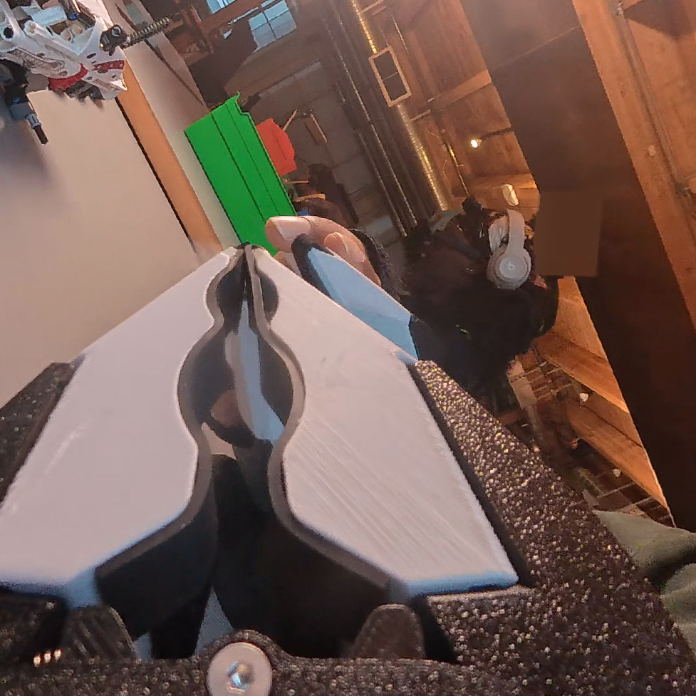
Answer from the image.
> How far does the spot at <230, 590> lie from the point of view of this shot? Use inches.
13.0 in
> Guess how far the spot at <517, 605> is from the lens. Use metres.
0.068 m
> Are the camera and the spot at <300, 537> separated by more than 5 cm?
yes
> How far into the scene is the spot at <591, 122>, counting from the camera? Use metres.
4.132 m
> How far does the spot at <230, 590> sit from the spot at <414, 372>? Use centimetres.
27.9 cm
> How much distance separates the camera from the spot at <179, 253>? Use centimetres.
60.9 cm
